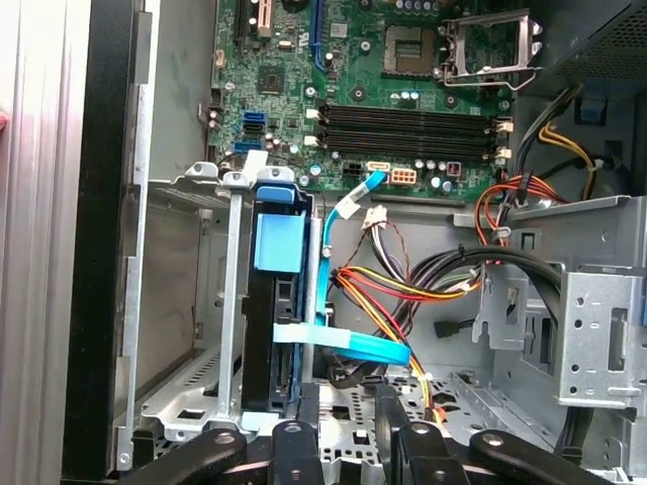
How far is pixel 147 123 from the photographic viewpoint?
0.175 meters

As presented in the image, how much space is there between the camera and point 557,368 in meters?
0.182

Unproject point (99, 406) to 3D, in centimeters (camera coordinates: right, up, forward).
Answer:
(-9.6, -6.8, 16.9)

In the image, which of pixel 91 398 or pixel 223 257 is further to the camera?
pixel 223 257

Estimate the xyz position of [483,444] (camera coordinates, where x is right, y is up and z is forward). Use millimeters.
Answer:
(42, -51, 103)

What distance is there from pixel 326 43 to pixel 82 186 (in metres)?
0.234

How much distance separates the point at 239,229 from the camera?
0.188 m

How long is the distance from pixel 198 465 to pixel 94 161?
135 millimetres

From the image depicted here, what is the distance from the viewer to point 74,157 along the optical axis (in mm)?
346

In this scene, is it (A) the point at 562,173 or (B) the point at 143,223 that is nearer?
(B) the point at 143,223

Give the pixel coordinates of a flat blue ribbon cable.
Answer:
[344,344]

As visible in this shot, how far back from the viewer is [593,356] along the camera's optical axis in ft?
0.586

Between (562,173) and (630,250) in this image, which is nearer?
(630,250)

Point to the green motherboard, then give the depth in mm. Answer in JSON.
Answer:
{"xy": [384, 92], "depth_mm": 324}

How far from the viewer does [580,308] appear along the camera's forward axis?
17.8cm

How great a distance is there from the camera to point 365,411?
10.17 inches

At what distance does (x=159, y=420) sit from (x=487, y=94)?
318mm

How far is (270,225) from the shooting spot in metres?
0.185

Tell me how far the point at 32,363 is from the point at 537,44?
1.609ft
